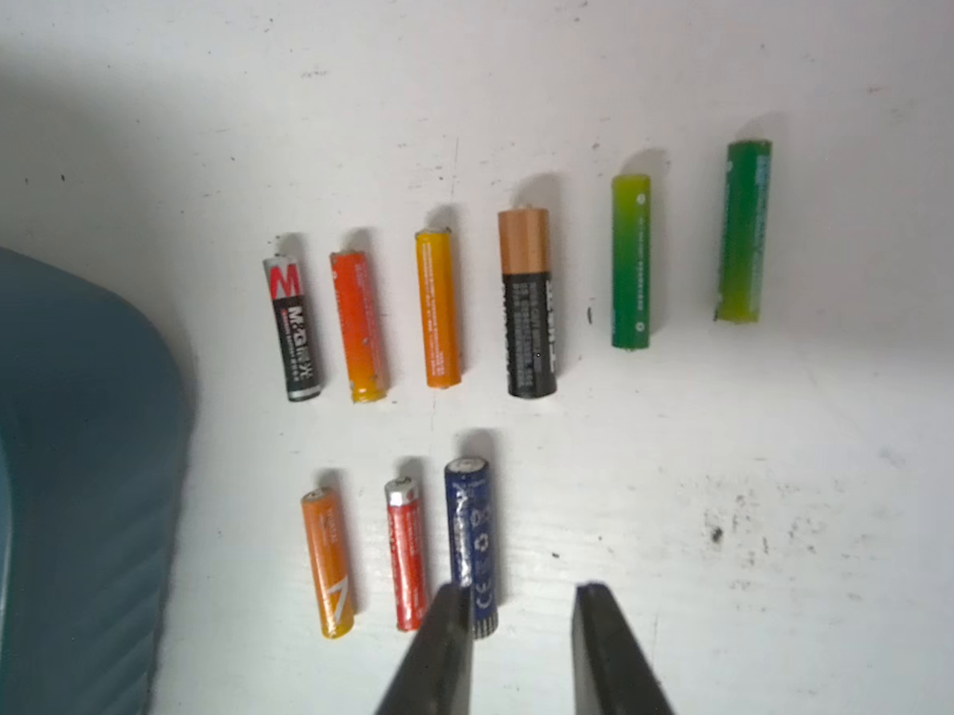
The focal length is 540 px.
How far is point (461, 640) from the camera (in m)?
0.09
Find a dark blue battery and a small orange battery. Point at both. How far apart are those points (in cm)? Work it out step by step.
Dark blue battery: at (467, 474), depth ≈ 15.5 cm
Small orange battery: at (322, 507), depth ≈ 17.0 cm
Gap across the image ≈ 4.9 cm
Depth gap = 17.0 − 15.5 = 1.5 cm
Total distance = √(gap across the image² + depth gap²) = √(4.9² + 1.5²) = 5.1 cm
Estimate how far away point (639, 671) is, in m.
0.07
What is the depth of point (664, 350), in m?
0.15
